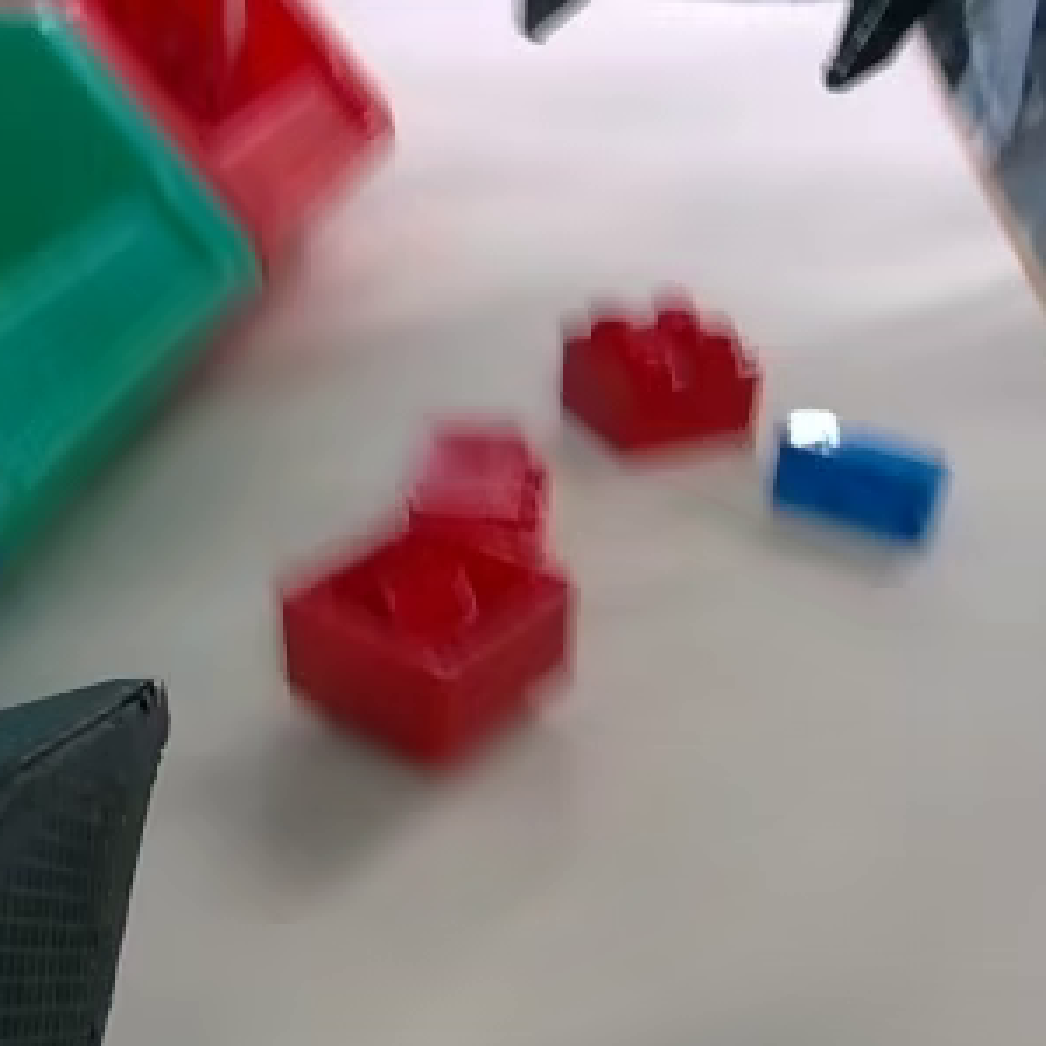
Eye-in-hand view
The small blue block at pixel <851, 477> — how wide is it in reality?
I'd say 1.8cm.
What would you say the width of the red block at pixel <421, 641> is?
Somewhere near 4.0cm.
what length is the small blue block at pixel <851, 477>
Around 3.3cm, longest side.
